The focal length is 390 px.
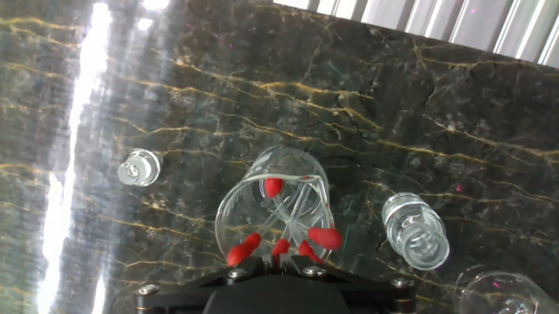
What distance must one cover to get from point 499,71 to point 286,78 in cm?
18.5

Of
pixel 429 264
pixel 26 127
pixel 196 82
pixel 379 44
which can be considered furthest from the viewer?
pixel 26 127

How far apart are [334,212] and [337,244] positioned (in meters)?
0.149

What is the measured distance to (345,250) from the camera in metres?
0.392

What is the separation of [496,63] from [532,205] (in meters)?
0.135

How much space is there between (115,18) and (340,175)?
0.840 feet

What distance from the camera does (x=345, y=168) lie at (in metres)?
0.375

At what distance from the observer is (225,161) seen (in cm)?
38.6

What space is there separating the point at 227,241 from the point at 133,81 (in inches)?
7.13

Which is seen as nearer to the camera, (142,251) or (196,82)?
(196,82)

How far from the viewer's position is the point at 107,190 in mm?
405

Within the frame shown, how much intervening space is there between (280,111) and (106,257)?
9.60 inches

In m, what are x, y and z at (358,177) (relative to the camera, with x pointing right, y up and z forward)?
(0.073, -0.023, 0.376)

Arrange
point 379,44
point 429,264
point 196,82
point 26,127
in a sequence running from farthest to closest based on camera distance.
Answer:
point 26,127 > point 196,82 > point 379,44 > point 429,264

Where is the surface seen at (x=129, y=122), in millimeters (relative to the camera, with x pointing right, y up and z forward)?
(-149, 30, 387)

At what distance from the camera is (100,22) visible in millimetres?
370

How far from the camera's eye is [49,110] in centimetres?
39.3

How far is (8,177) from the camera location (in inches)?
16.27

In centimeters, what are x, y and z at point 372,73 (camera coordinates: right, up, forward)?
(8.1, 7.1, 35.5)

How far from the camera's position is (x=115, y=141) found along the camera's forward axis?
1.289 ft

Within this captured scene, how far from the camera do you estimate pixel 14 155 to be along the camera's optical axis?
0.407m

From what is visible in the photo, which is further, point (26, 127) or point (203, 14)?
point (26, 127)
